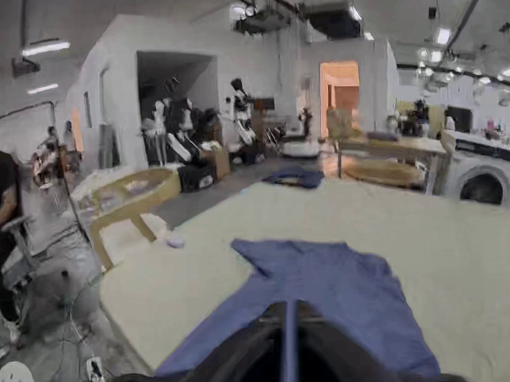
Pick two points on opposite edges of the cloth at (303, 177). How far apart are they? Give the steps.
Real size ≈ 25.1 cm
Edges: (272, 173), (321, 180)
Apparent size = √((321 - 272)² + (180 - 173)²) = 49 px
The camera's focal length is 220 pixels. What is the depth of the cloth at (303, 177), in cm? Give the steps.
Distance = focal length × real size / apparent size = 220 × 25.1 / 49 = 112.7 cm
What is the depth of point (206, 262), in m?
0.55
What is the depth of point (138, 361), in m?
0.30
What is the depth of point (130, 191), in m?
1.04
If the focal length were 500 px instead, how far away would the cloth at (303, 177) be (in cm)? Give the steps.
Distance = focal length × real size / apparent size = 500 × 25.1 / 49 = 256.1 cm
